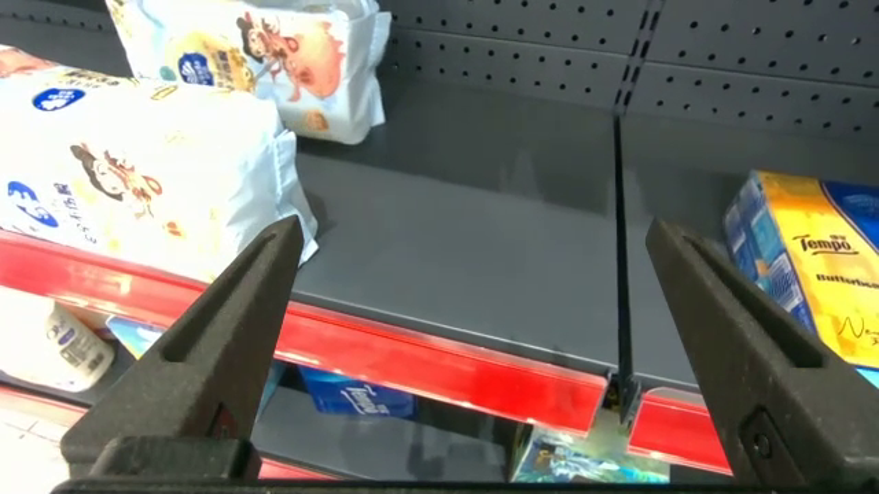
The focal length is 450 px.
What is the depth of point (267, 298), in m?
0.099
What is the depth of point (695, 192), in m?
0.370
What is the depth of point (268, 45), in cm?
34.2
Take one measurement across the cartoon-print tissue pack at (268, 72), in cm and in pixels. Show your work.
Physical size ≈ 20.3 cm
Edges: (133, 72), (374, 72)
Size in the image = 374 − 133 = 241 px
